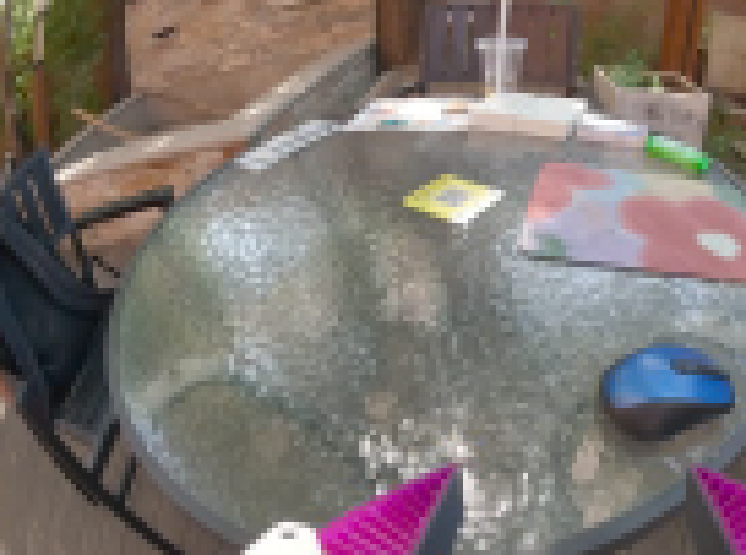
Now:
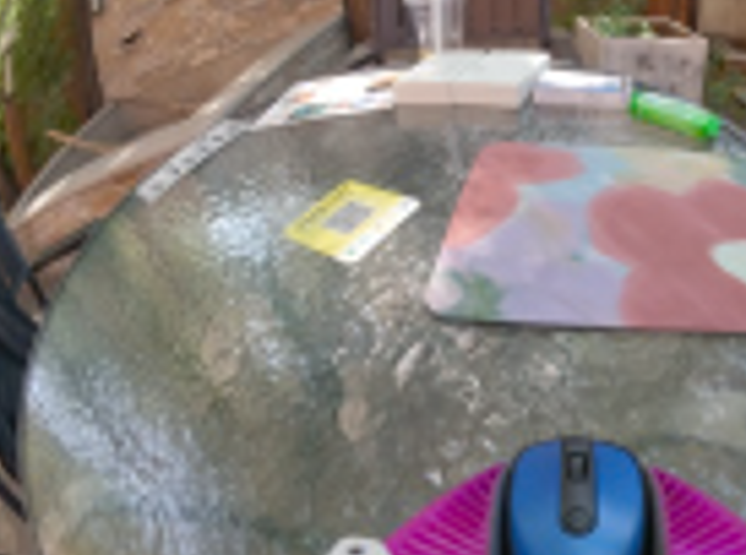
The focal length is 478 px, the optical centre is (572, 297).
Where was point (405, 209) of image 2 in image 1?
[494, 195]
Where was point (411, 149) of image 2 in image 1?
[487, 160]
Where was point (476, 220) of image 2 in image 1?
[545, 207]
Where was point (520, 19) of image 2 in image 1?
[549, 67]
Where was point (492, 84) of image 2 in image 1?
[546, 121]
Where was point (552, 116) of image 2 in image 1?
[589, 149]
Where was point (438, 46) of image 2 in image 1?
[498, 86]
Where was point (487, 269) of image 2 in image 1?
[556, 233]
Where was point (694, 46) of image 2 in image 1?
[698, 100]
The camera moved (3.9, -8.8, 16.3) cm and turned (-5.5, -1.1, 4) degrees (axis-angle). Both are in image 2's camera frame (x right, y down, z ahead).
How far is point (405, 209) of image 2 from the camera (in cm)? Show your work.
In image 1: (494, 195)
Lens distortion: too large to triangulate
Depth ≈ 33.8 cm
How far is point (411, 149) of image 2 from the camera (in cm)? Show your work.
In image 1: (487, 160)
Lens distortion: too large to triangulate
Depth ≈ 40.5 cm
